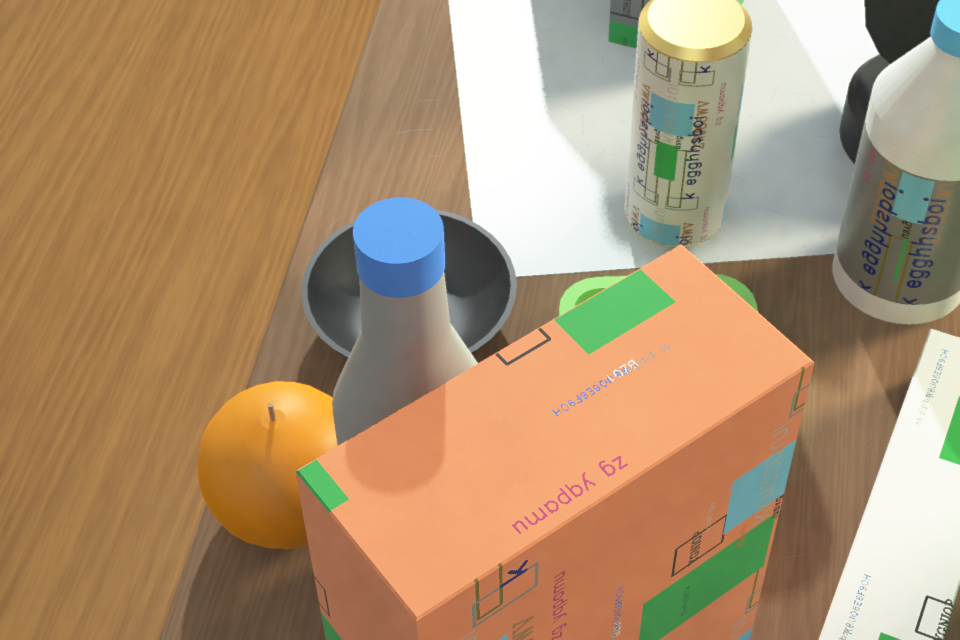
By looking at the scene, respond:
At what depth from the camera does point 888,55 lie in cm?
80.6

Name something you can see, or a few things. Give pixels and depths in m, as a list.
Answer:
- can (685, 117): 0.757 m

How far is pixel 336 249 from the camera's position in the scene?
803mm

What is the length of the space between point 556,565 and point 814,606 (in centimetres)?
23.1

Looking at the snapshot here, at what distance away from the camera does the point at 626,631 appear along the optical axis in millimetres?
577

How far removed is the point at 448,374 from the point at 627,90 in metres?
0.39

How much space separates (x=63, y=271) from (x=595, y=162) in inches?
46.40

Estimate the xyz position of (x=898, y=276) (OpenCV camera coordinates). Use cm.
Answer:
(20.3, -2.1, 77.1)

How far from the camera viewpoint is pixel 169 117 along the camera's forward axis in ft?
6.82

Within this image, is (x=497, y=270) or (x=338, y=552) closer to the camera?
(x=338, y=552)

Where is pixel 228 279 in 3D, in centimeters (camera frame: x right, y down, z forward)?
(-30.0, -4.8, 189.6)

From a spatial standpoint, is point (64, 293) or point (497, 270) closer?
point (497, 270)

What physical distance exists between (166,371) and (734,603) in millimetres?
1264

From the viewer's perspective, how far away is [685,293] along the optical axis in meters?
0.55

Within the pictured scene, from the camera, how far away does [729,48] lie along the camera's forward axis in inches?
28.82

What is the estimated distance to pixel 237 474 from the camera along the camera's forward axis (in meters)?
0.67

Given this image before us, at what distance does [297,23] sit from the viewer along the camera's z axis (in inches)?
86.54

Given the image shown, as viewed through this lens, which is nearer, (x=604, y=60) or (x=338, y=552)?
(x=338, y=552)
